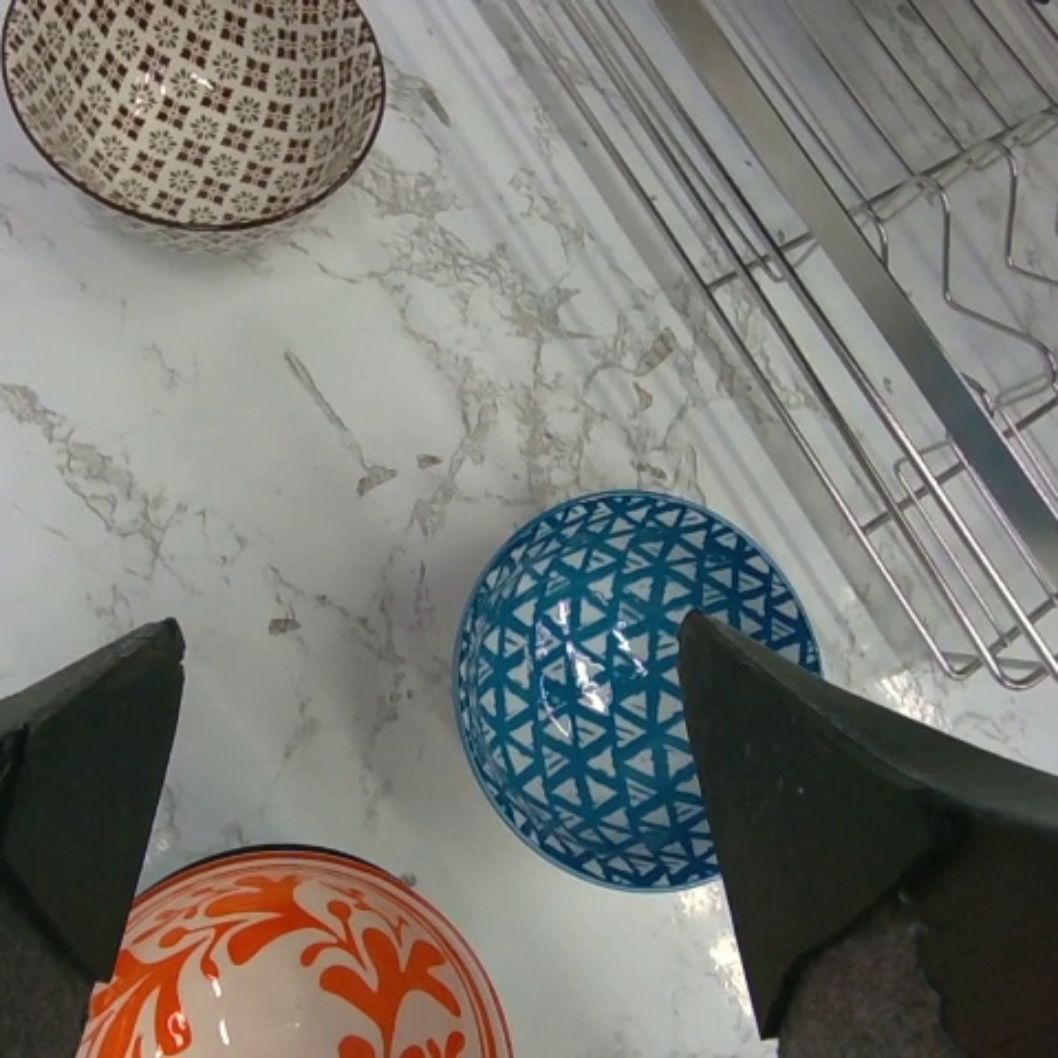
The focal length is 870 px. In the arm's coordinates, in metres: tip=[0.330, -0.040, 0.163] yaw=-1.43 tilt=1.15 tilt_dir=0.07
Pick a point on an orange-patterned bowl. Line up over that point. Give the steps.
Orange-patterned bowl: at (265, 953)
Where the gripper would land: (367, 701)
Error right in the picture ≈ -0.029 m
Error up in the picture ≈ -0.073 m
Picture right, in the arm's axes = (cos(yaw), sin(yaw)) = (cos(-1.43), sin(-1.43)) = (0.140, -0.990)
Picture up, in the arm's axes = (-sin(yaw), cos(yaw)) = (0.990, 0.140)
Move = error right × picture right + error up × picture up = -0.029 × (0.140, -0.990) + (-0.073) × (0.990, 0.140) = (-0.076, 0.018) m
New position = tip + move = (0.330, -0.040) + (-0.076, 0.018) = (0.254, -0.022) m
Length of the move = √((-0.076)² + 0.018²) = 0.078 m
Lined up to begin with (within 0.02 m)? 0.078 ≥ 0.02, so no
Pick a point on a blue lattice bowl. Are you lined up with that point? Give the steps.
Blue lattice bowl: at (574, 737)
Where the gripper would land: (367, 701)
Error right in the picture ≈ 0.070 m
Error up in the picture ≈ -0.012 m
Picture right, in the arm's axes = (cos(yaw), sin(yaw)) = (cos(-1.43), sin(-1.43)) = (0.140, -0.990)
Picture up, in the arm's axes = (-sin(yaw), cos(yaw)) = (0.990, 0.140)
Move = error right × picture right + error up × picture up = 0.070 × (0.140, -0.990) + (-0.012) × (0.990, 0.140) = (-0.002, -0.071) m
New position = tip + move = (0.330, -0.040) + (-0.002, -0.071) = (0.328, -0.111) m
Length of the move = √((-0.002)² + (-0.071)²) = 0.071 m
Lined up (within 0.02 m)? 0.071 ≥ 0.02, so no
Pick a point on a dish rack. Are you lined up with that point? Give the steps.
Dish rack: at (882, 186)
Where the gripper would land: (367, 701)
Error right in the picture ≈ 0.231 m
Error up in the picture ≈ 0.233 m
Picture right, in the arm's axes = (cos(yaw), sin(yaw)) = (cos(-1.43), sin(-1.43)) = (0.140, -0.990)
Picture up, in the arm's axes = (-sin(yaw), cos(yaw)) = (0.990, 0.140)
Move = error right × picture right + error up × picture up = 0.231 × (0.140, -0.990) + 0.233 × (0.990, 0.140) = (0.263, -0.196) m
New position = tip + move = (0.330, -0.040) + (0.263, -0.196) = (0.593, -0.236) m
Length of the move = √(0.263² + (-0.196)²) = 0.328 m
Lined up (within 0.02 m)? 0.328 ≥ 0.02, so no
